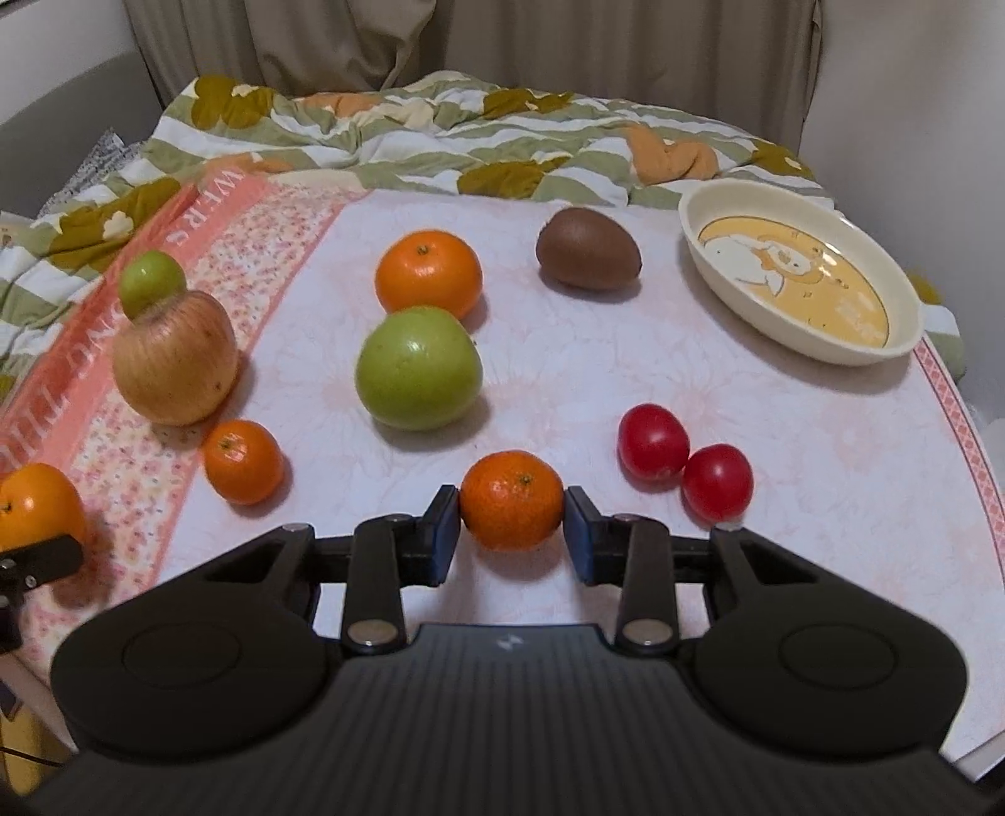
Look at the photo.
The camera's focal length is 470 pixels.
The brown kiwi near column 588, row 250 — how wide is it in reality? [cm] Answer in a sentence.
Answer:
The span of the brown kiwi near column 588, row 250 from edge to edge is 6.4 cm.
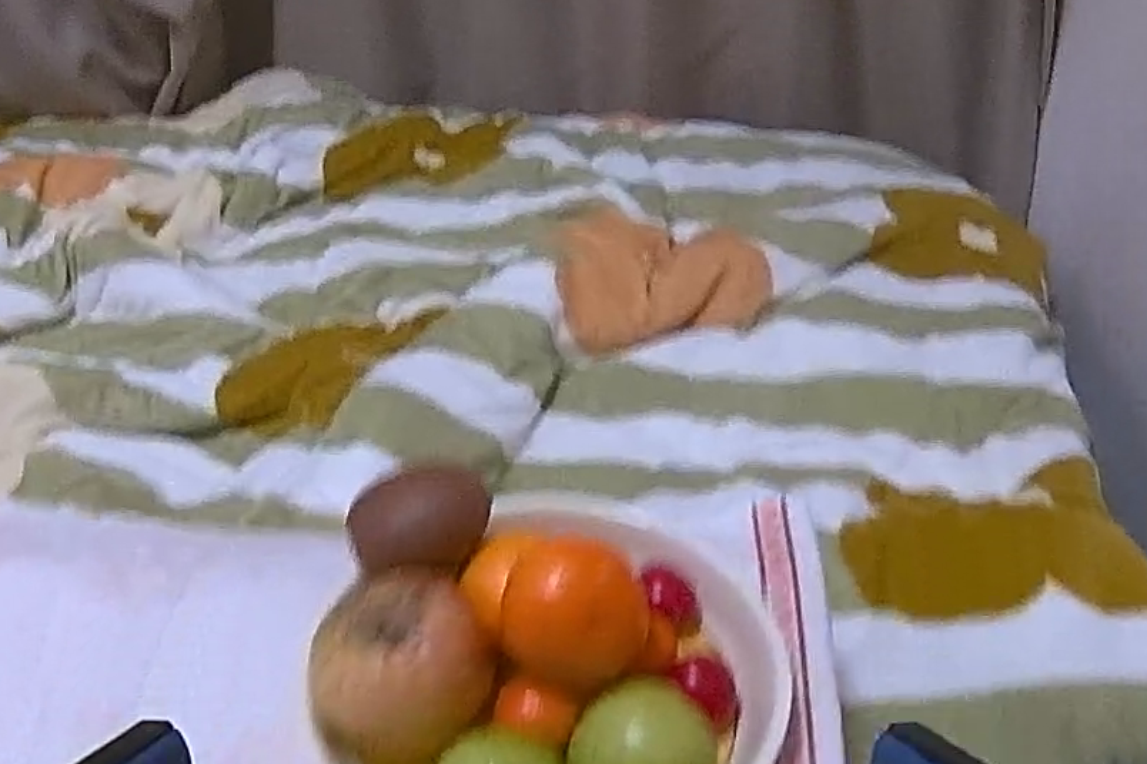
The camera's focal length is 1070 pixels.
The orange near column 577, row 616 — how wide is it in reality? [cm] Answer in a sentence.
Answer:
The span of the orange near column 577, row 616 from edge to edge is 5.8 cm.
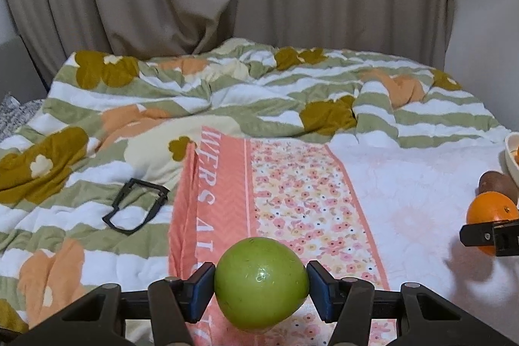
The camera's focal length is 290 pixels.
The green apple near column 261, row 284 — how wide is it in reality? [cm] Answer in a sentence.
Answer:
The span of the green apple near column 261, row 284 from edge to edge is 4.6 cm.
